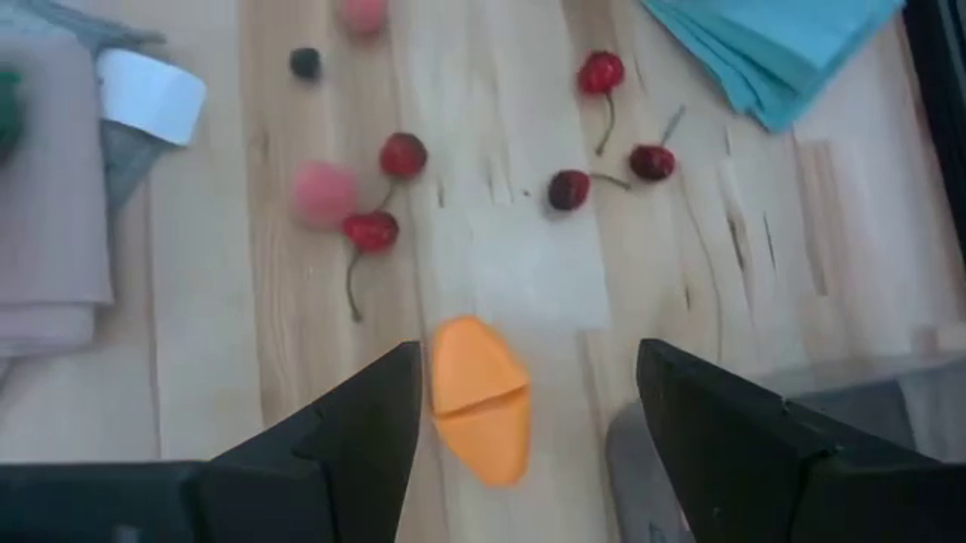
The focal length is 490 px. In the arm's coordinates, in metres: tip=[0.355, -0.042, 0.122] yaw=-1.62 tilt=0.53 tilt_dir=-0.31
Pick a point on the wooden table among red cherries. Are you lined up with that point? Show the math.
Wooden table among red cherries: at (599, 74)
Going straight down, the gripper lands at: (474, 354)
Gap right in the picture ≈ 0.069 m
Gap up in the picture ≈ 0.146 m
Picture right, in the arm's axes = (cos(yaw), sin(yaw)) = (cos(-1.62), sin(-1.62)) = (-0.049, -0.999)
Picture up, in the arm's axes = (-sin(yaw), cos(yaw)) = (0.999, -0.049)
Move = gap right · picture right + gap up · picture up = 0.069 · (-0.049, -0.999) + 0.146 · (0.999, -0.049) = (0.142, -0.076) m
Goal = tip + move = (0.355, -0.042) + (0.142, -0.076) = (0.497, -0.118) m
Distance to move = √(0.142² + (-0.076)²) = 0.161 m
Lined up (within 0.02 m)? 0.161 ≥ 0.02, so no
